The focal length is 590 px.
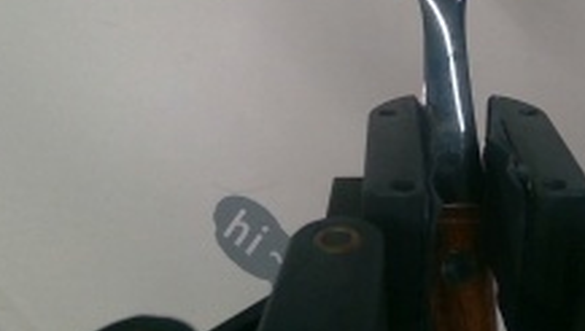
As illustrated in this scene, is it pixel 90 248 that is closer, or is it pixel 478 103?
pixel 478 103

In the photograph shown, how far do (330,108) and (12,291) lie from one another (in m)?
0.116

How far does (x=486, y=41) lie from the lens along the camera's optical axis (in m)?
0.170

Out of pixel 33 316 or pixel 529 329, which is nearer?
pixel 529 329

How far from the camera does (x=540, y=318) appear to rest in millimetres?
75

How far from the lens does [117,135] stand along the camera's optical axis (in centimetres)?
19.9

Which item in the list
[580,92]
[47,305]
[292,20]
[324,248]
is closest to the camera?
[324,248]

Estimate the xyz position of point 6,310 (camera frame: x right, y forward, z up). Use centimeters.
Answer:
(-8.7, 20.7, -4.5)

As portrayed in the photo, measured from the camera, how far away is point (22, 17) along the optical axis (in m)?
0.207

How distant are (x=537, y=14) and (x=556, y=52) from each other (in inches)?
0.51

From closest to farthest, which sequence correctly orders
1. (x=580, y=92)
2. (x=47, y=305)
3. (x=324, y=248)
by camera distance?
1. (x=324, y=248)
2. (x=580, y=92)
3. (x=47, y=305)

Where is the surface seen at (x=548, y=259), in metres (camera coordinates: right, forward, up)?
(0.033, 0.073, -0.012)

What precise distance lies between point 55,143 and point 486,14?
0.143 m

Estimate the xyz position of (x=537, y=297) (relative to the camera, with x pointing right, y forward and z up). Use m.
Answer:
(0.032, 0.075, -0.018)

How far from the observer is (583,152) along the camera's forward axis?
16.3 cm

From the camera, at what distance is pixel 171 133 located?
19.5 centimetres

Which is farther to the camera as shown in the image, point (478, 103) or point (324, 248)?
point (478, 103)

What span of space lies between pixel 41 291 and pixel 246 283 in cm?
6.6

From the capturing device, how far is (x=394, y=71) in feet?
0.581

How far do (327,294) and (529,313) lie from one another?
1.22 inches

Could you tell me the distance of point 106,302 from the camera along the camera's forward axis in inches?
7.88

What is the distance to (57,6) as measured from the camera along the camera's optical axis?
0.668ft
